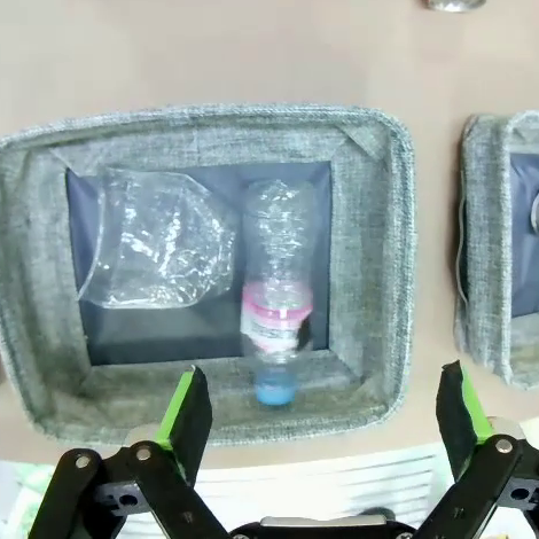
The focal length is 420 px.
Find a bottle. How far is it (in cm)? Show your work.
Pixel: (280, 206)
Edge pixels: (273, 405), (281, 180)
Span in pixels = √((281 - 273)² + (405 - 180)²) = 225 px
Actual span ≈ 17.7 cm
Distance from the camera = focal length × actual span / span in pixels = 420 × 17.7 / 225 = 33.0 cm
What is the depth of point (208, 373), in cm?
33.4
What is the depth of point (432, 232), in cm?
34.1
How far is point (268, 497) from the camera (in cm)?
54.8
